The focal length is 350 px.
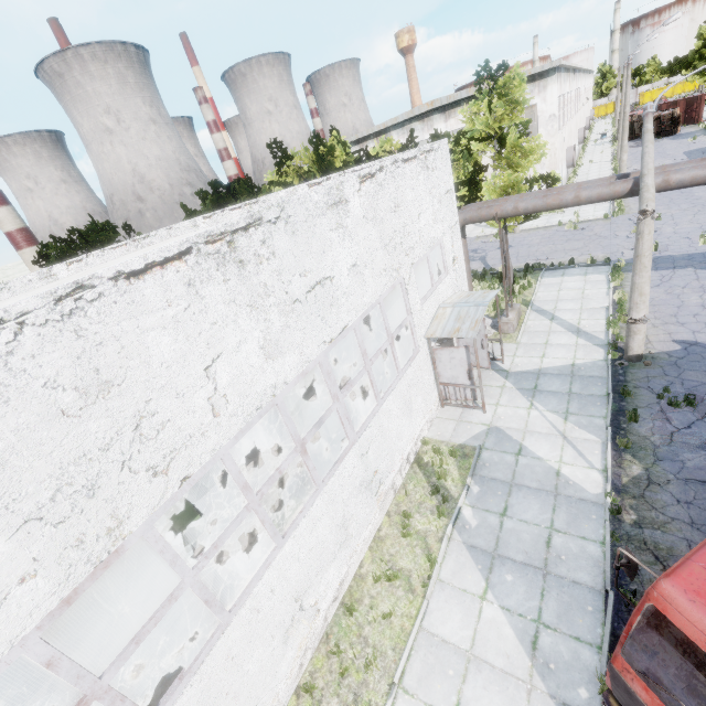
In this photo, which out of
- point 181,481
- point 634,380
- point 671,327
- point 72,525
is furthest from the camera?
point 671,327

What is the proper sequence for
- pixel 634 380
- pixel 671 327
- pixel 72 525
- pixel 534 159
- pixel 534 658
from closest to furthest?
pixel 72 525, pixel 534 658, pixel 634 380, pixel 671 327, pixel 534 159

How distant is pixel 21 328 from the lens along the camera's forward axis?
3.38m

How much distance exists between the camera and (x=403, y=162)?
9516mm

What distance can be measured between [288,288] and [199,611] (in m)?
8.16

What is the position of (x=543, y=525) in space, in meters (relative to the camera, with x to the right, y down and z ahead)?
(4.35, 3.95, 8.07)

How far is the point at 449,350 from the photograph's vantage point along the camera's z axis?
11492 millimetres

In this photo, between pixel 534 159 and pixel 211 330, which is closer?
pixel 211 330

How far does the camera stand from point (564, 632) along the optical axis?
20.9 feet

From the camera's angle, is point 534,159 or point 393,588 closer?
point 393,588

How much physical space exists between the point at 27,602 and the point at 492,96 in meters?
20.2

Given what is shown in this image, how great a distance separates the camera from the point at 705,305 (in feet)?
43.4

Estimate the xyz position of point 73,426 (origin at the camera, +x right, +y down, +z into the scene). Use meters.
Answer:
(-2.96, 0.78, 3.74)

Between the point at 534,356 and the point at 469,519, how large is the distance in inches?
291

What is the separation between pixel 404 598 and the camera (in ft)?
24.9

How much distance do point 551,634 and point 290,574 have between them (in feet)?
15.9

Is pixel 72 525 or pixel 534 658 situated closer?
pixel 72 525

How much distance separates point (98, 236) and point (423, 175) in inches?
944

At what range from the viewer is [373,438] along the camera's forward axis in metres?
8.81

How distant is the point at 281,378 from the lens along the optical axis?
243 inches

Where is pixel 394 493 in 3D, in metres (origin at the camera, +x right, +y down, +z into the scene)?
(1.16, 3.93, 9.86)

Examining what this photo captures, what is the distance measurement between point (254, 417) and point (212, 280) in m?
2.24

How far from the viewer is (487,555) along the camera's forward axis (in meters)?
7.87
